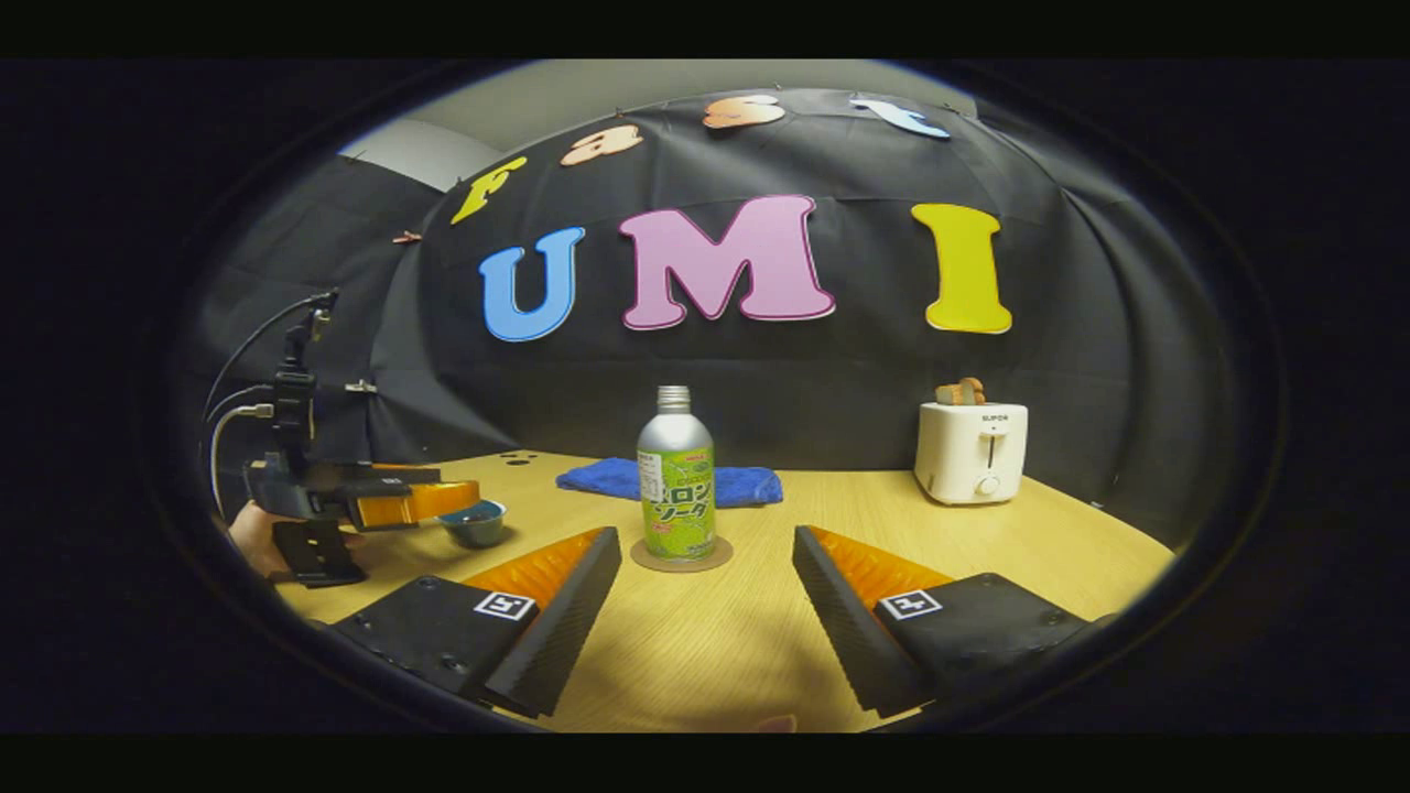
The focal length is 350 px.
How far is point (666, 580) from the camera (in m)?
0.277
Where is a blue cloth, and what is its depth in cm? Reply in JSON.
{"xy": [746, 486], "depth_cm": 50.3}
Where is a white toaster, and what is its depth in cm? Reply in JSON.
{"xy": [972, 444], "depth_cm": 34.8}
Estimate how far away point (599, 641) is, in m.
0.184
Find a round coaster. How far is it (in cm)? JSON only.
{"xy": [722, 554], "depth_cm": 32.3}
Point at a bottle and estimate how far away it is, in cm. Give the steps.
Location: (673, 444)
Endpoints: (641, 476), (714, 471)
Span in pixels = √((714 − 641)² + (476 − 471)²) = 73 px
True span ≈ 6.3 cm
Depth = focal length × true span ÷ span in pixels = 350 × 6.3 ÷ 73 = 30.2 cm
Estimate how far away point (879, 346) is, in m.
0.520
